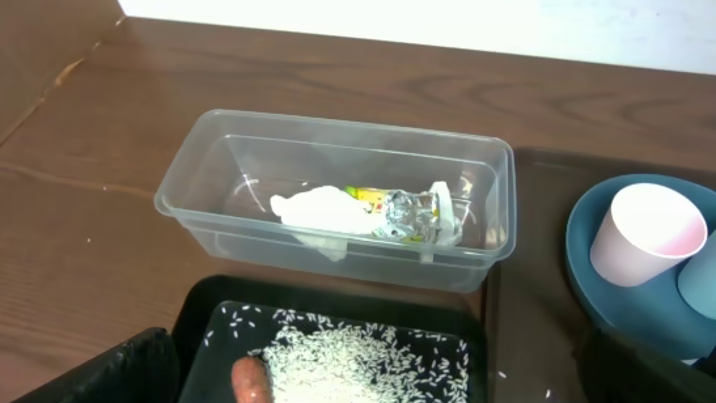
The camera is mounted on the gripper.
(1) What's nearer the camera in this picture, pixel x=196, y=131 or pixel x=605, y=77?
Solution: It's pixel x=196, y=131.
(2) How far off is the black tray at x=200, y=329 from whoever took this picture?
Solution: It's 0.404 meters away.
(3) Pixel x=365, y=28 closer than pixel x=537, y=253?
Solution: no
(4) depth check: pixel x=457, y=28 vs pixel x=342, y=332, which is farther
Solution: It's pixel x=457, y=28.
